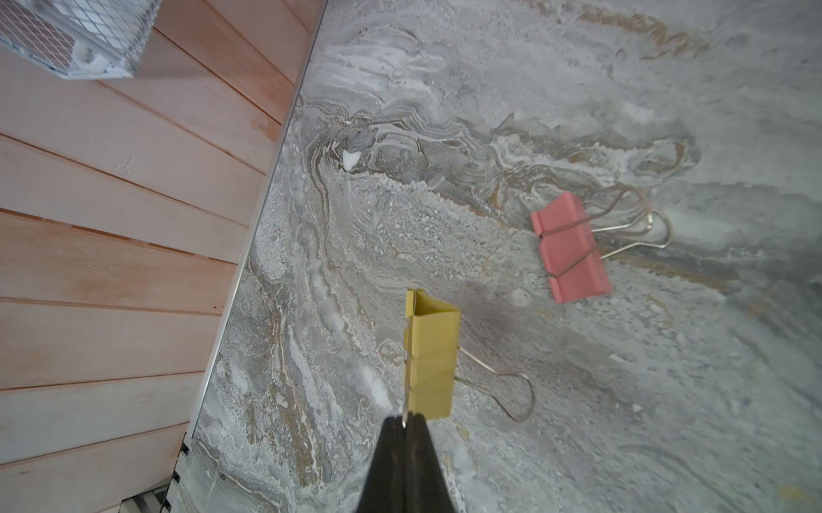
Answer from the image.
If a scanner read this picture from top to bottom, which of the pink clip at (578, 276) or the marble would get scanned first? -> The marble.
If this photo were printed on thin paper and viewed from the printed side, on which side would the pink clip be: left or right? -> Right.
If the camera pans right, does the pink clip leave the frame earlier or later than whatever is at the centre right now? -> Later.
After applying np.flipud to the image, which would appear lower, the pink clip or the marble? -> The marble.
